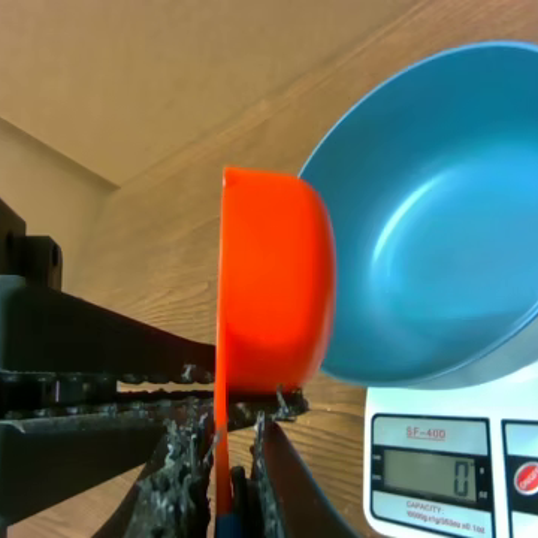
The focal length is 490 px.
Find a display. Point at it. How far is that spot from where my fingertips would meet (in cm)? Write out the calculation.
Where the fingertips would meet: at (235, 445), depth ≈ 9.5 cm
Display: at (417, 471), depth ≈ 25.4 cm
Forward = object depth − fingertip depth = 25.4 − 9.5 = 15.9 cm
Right of the fingertips ≈ 9.6 cm
Down from the fingertips ≈ 7.3 cm
Total distance = √(forward² + right² + down²) = √(15.9² + 9.6² + 7.3²) = 20.0 cm
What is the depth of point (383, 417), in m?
0.28
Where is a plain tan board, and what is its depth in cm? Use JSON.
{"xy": [118, 75], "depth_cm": 64.2}
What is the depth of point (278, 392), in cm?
12.2
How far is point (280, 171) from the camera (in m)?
0.51
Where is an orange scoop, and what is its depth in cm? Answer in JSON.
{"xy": [275, 278], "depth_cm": 10.7}
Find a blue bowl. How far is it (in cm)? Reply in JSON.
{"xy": [461, 169], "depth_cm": 27.4}
